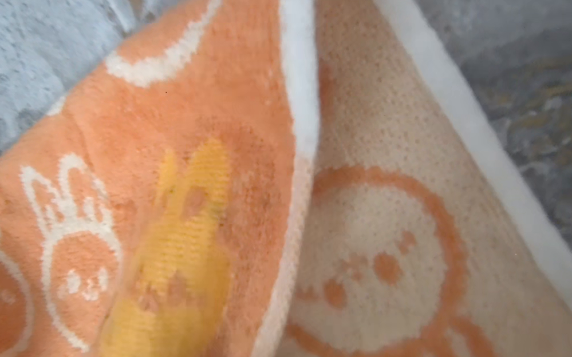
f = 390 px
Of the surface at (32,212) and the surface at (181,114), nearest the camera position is the surface at (181,114).
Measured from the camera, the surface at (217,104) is ninety-four millimetres away.
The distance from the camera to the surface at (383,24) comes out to eighty-nine millimetres.
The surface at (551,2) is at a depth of eighty-four millimetres.
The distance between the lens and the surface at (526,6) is eighty-five millimetres.
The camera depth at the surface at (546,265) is eighty-six millimetres.
